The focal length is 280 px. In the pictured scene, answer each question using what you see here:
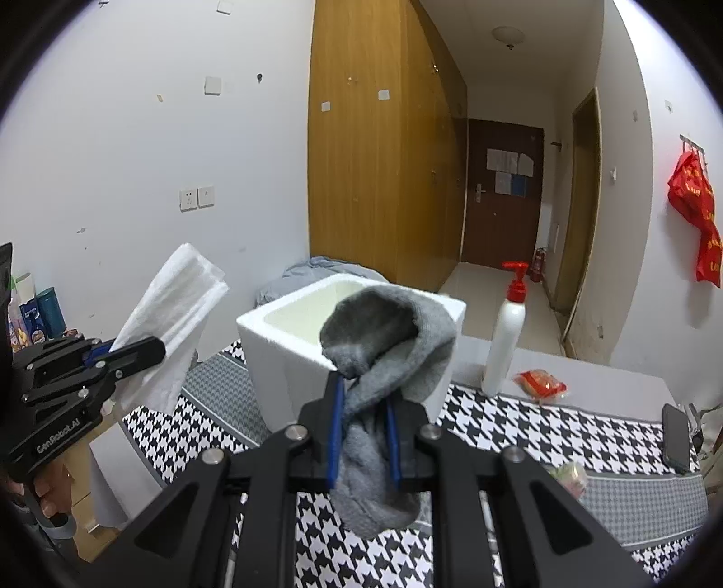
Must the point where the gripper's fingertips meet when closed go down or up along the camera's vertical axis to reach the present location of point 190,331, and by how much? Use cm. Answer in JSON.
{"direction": "up", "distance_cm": 2.0}

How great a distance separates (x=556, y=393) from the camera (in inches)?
13.22

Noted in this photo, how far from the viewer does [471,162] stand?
122.97 inches

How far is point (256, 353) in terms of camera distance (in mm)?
241

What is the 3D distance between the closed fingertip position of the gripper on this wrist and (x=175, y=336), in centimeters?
12.8

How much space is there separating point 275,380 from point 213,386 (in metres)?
0.225

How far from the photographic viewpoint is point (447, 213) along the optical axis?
2449mm

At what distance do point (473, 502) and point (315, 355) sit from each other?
0.535ft

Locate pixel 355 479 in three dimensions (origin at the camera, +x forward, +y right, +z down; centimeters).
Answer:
(8.7, -0.3, 6.3)

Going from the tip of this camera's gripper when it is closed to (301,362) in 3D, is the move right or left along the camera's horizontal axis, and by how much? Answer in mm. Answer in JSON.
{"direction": "left", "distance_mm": 47}

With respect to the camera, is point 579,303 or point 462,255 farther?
point 462,255

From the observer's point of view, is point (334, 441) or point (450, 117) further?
point (450, 117)

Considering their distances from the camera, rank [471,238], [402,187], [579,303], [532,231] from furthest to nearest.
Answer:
1. [471,238]
2. [532,231]
3. [579,303]
4. [402,187]

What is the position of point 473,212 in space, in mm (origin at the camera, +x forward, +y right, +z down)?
(3382, 1507, -1288)

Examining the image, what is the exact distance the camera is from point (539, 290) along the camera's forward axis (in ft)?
9.277

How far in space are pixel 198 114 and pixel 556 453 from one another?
1.456 m

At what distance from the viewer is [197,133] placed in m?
0.824

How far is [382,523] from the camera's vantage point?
8.1 centimetres

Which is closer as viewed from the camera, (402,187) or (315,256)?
(402,187)

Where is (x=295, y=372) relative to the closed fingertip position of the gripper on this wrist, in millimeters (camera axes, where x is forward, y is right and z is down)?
(84, -54, 15)

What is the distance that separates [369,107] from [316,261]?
3.158ft

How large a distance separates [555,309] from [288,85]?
2.938 meters

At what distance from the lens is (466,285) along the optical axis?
2879 millimetres

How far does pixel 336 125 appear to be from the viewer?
4.271ft

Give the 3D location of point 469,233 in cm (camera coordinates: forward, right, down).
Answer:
(352.2, 147.1, -101.8)

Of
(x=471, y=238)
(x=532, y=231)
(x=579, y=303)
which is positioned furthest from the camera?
(x=471, y=238)

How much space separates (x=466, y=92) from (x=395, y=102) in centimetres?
255.6
